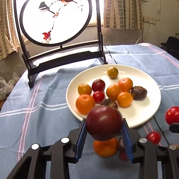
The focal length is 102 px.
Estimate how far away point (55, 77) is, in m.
0.370
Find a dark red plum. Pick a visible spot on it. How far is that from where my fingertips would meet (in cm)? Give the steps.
Where the fingertips would meet: pixel (103, 122), depth ≈ 13.1 cm
Dark red plum: pixel (104, 123), depth ≈ 9.4 cm
Forward = object depth - fingertip depth = 9.4 - 13.1 = -3.7 cm
Right of the fingertips ≈ 0.1 cm
Down from the fingertips ≈ -0.9 cm
Straight-line distance = sqrt(forward^2 + right^2 + down^2) = sqrt((-3.7)^2 + 0.1^2 + (-0.9)^2) = 3.8 cm
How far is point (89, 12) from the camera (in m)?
0.309
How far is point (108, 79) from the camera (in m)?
0.338
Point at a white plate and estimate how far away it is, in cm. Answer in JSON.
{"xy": [145, 113], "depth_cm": 21.9}
